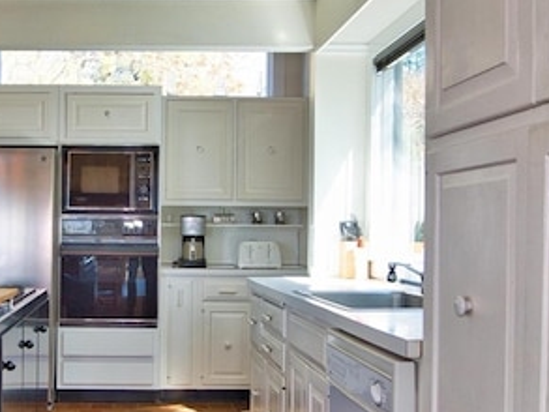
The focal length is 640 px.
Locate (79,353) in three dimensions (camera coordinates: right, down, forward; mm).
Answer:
(-1341, 1018, 4252)

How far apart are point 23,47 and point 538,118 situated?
10.9 ft

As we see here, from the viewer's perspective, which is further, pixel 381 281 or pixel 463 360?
pixel 381 281

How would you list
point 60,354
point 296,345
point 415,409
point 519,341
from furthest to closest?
point 60,354, point 296,345, point 415,409, point 519,341

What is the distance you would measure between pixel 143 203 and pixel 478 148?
3.32 meters

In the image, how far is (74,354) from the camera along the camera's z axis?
13.9 ft

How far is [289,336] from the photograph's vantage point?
8.80 feet

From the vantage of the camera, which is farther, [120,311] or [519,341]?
[120,311]

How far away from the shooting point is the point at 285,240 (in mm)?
4960

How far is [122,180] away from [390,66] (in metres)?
1.85

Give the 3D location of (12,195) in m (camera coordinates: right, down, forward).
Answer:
(-1.75, -0.07, 4.08)

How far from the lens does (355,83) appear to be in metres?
4.27

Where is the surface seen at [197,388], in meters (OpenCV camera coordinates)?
(-0.54, 1.28, 4.44)

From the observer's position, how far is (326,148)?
426 centimetres

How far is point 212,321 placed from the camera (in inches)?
176

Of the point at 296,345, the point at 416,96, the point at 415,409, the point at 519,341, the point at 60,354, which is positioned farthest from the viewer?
the point at 60,354

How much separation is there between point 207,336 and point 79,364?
2.98 feet

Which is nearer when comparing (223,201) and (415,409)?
(415,409)

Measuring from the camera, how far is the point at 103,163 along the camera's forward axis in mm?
4353

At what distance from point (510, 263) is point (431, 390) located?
417mm

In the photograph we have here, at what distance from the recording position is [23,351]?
7.78 ft

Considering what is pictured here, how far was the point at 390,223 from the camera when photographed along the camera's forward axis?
3.95 metres

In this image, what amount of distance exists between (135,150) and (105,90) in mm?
465
